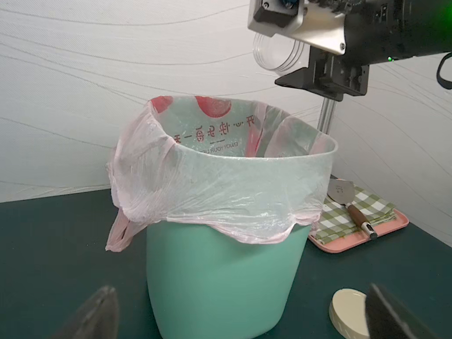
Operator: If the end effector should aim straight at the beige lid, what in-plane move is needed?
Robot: 16 centimetres to the right; 32 centimetres down
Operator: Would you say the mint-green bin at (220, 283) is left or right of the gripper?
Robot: left
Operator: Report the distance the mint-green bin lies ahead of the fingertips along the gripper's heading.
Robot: approx. 16 centimetres
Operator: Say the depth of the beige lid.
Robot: approx. 44 centimetres
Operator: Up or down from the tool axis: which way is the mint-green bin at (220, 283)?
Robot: down
